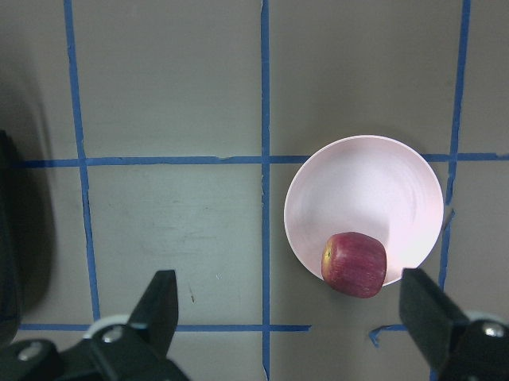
Say whether the bowl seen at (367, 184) is less than 0.7 m from the pincer tips. Return a boolean.
True
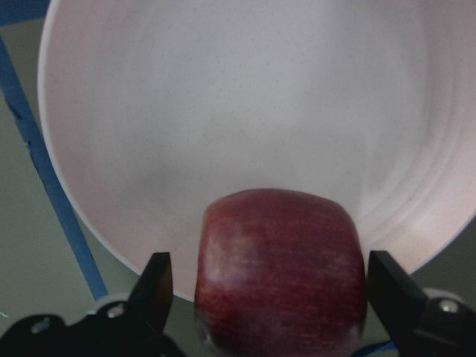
Say whether the plate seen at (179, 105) is less than 0.046 m from the pincer tips. Return a boolean.
False
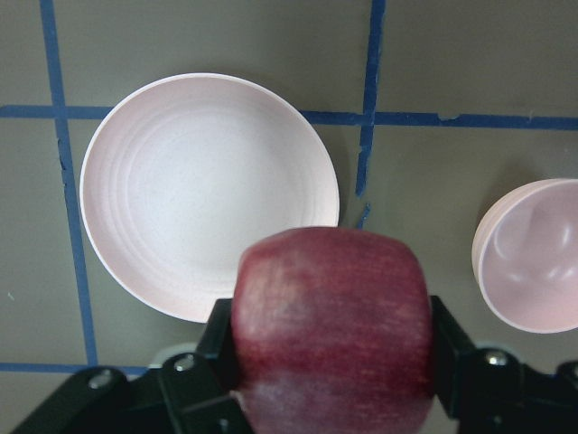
Say whether the dark red apple is less than 0.091 m from the pincer tips. Return a boolean.
True
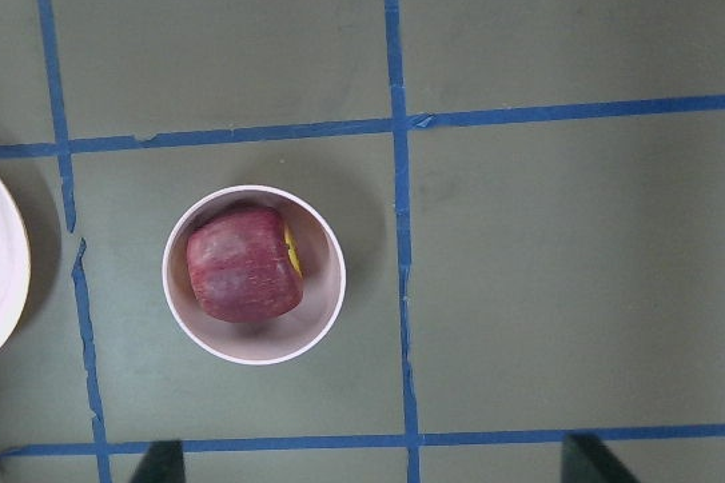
Say whether the dark red apple is less than 0.4 m from the pincer tips. Return a boolean.
True
